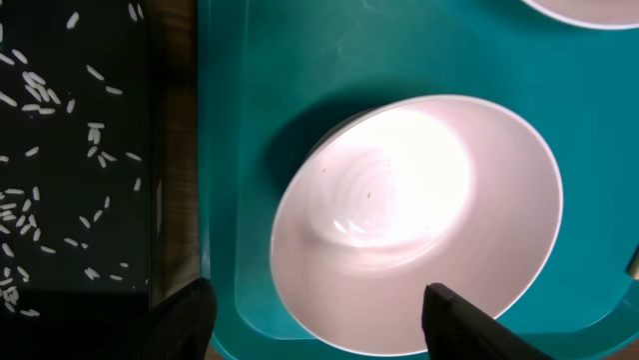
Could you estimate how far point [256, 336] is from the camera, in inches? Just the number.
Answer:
7.7
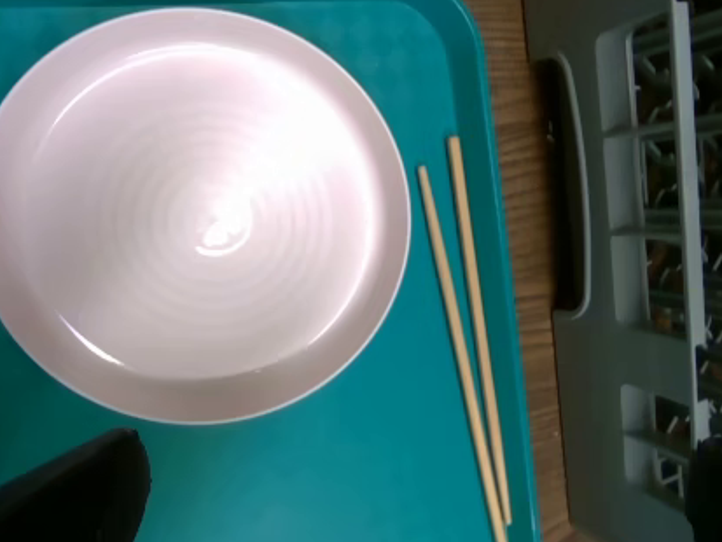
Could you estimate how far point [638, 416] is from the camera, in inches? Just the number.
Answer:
11.8
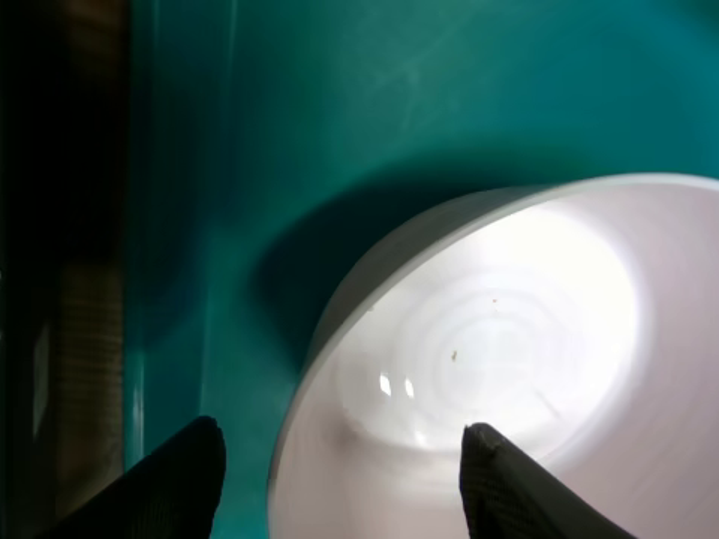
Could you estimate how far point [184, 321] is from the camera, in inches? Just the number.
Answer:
4.7
